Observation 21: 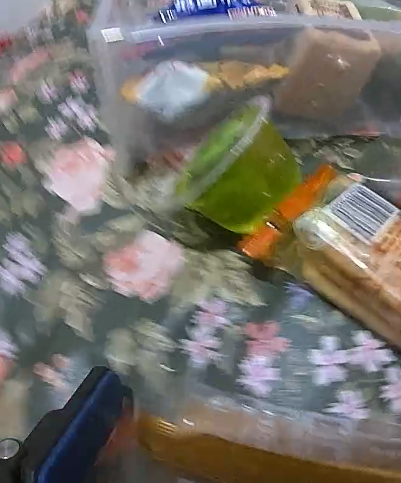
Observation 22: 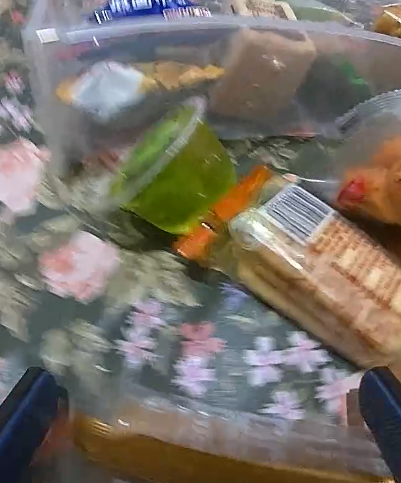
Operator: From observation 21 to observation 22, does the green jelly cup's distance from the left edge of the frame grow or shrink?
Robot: Shrink.
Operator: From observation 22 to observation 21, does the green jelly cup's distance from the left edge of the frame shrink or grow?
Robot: Grow.
